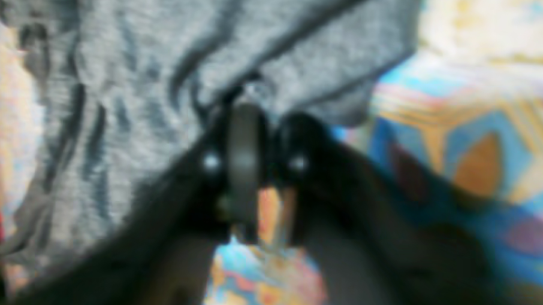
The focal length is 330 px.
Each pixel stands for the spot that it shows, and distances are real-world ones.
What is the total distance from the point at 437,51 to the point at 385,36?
0.016 meters

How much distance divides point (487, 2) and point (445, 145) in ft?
0.126

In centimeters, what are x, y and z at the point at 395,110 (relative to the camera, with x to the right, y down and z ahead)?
(3.8, -1.3, 10.1)

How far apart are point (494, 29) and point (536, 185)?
0.134 ft

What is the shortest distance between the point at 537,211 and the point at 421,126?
0.115 feet

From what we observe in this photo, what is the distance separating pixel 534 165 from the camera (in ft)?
0.269

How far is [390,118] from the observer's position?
0.334 ft

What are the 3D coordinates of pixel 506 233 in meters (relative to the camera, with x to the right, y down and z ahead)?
(0.062, 0.021, 0.088)

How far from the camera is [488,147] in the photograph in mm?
88

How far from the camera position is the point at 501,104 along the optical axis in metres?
0.085

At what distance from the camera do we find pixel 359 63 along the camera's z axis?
0.094 m

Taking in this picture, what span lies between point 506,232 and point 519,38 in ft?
0.164

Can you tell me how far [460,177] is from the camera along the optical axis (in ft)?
0.306

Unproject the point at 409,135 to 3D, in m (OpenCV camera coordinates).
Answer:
(0.042, -0.005, 0.101)

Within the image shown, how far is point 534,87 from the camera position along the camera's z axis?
0.264 ft

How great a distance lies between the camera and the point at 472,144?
0.297 feet

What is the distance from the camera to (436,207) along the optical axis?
98 mm
